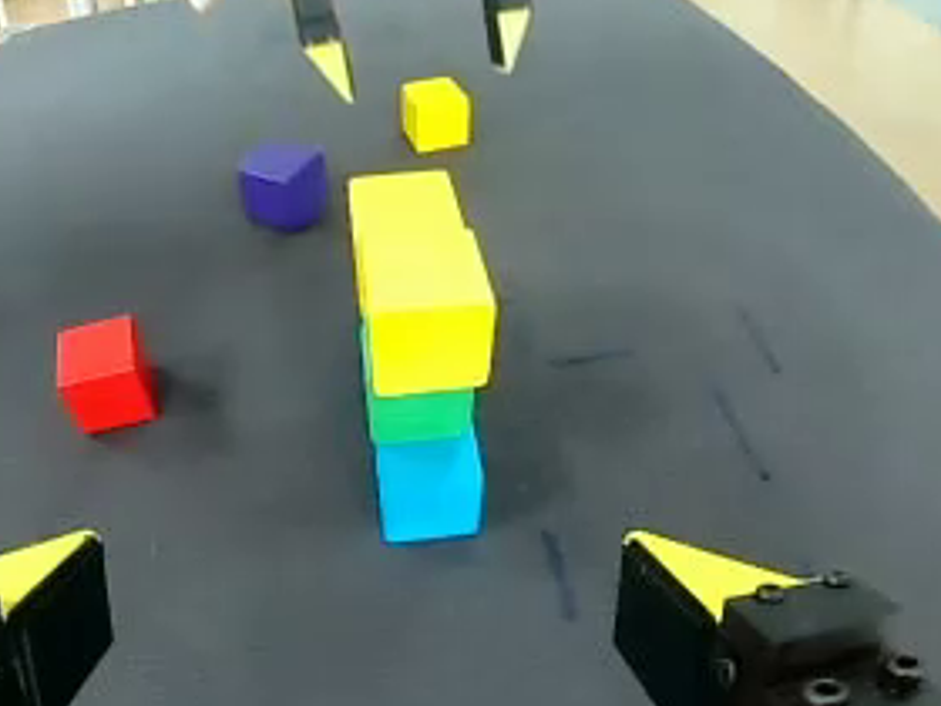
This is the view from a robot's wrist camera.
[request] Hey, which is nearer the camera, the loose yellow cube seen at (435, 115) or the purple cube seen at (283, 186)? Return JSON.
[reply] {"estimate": "purple cube"}
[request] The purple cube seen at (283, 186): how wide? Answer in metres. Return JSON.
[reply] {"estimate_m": 0.042}
